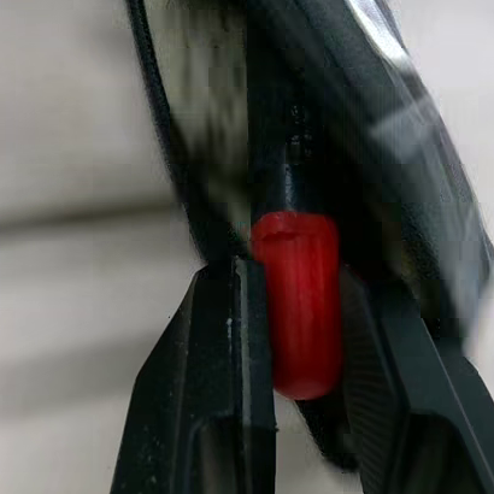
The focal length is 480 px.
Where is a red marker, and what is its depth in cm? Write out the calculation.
Pixel: (295, 318)
Edges: (294, 212), (302, 399)
Span in pixels = √((302 - 294)² + (399 - 212)²) = 187 px
Actual span ≈ 3.3 cm
Distance from the camera = focal length · actual span / span in pixels = 480 · 3.3 / 187 = 8.5 cm
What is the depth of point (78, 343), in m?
0.113
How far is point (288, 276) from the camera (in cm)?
8.4
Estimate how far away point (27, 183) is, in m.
0.120
